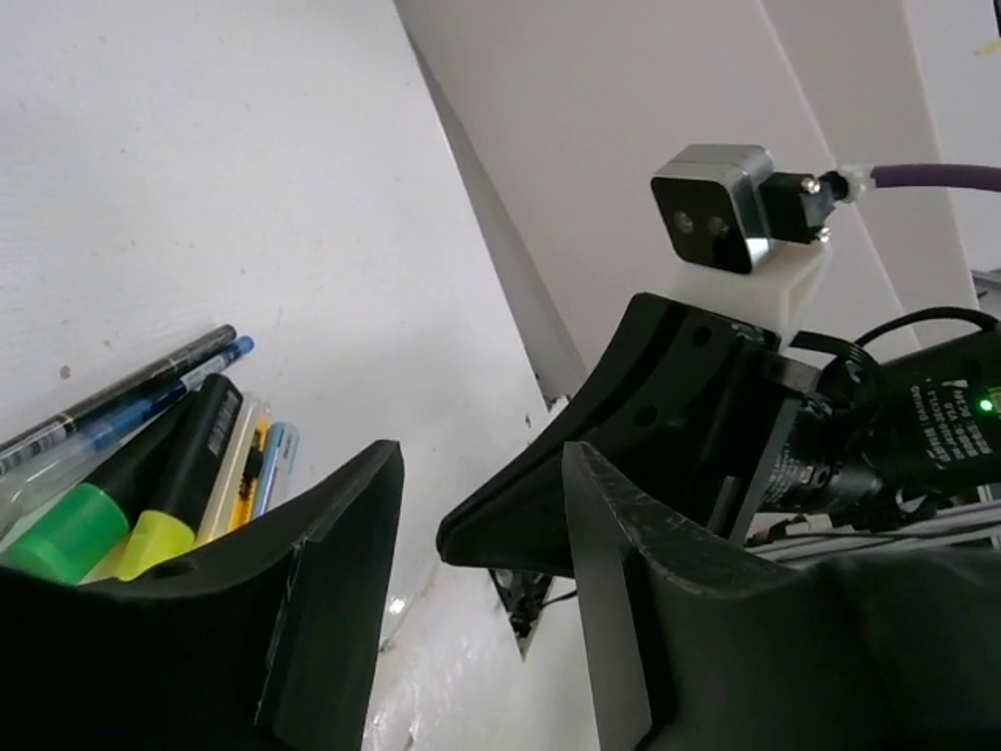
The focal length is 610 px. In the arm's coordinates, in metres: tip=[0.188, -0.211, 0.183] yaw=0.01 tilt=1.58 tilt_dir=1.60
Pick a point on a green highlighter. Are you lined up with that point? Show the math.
Green highlighter: at (96, 515)
Where the gripper would land if it went straight down: (42, 589)
Offset right in the image ≈ -0.001 m
Offset up in the image ≈ 0.025 m
Image right, in the arm's axes = (cos(yaw), sin(yaw)) = (cos(0.01), sin(0.01)) = (1.000, 0.010)
Image up, in the arm's axes = (-sin(yaw), cos(yaw)) = (-0.010, 1.000)
Move = offset right × image right + offset up × image up = -0.001 × (1.000, 0.010) + 0.025 × (-0.010, 1.000) = (-0.001, 0.025) m
New position = tip + move = (0.188, -0.211) + (-0.001, 0.025) = (0.187, -0.186) m
Length of the move = √((-0.001)² + 0.025²) = 0.025 m
Lined up (within 0.02 m)? 0.025 ≥ 0.02, so no
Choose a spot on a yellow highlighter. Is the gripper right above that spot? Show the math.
Yellow highlighter: at (244, 501)
Where the gripper would land if it went straight down: (42, 589)
Offset right in the image ≈ 0.068 m
Offset up in the image ≈ 0.067 m
Image right, in the arm's axes = (cos(yaw), sin(yaw)) = (cos(0.01), sin(0.01)) = (1.000, 0.010)
Image up, in the arm's axes = (-sin(yaw), cos(yaw)) = (-0.010, 1.000)
Move = offset right × image right + offset up × image up = 0.068 × (1.000, 0.010) + 0.067 × (-0.010, 1.000) = (0.067, 0.068) m
New position = tip + move = (0.188, -0.211) + (0.067, 0.068) = (0.255, -0.143) m
Length of the move = √(0.067² + 0.068²) = 0.095 m
Lined up (within 0.02 m)? 0.095 ≥ 0.02, so no
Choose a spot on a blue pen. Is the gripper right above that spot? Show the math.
Blue pen: at (283, 437)
Where the gripper would land if it went straight down: (42, 589)
Offset right in the image ≈ 0.078 m
Offset up in the image ≈ 0.112 m
Image right, in the arm's axes = (cos(yaw), sin(yaw)) = (cos(0.01), sin(0.01)) = (1.000, 0.010)
Image up, in the arm's axes = (-sin(yaw), cos(yaw)) = (-0.010, 1.000)
Move = offset right × image right + offset up × image up = 0.078 × (1.000, 0.010) + 0.112 × (-0.010, 1.000) = (0.077, 0.113) m
New position = tip + move = (0.188, -0.211) + (0.077, 0.113) = (0.265, -0.098) m
Length of the move = √(0.077² + 0.113²) = 0.137 m
Lined up (within 0.02 m)? 0.137 ≥ 0.02, so no
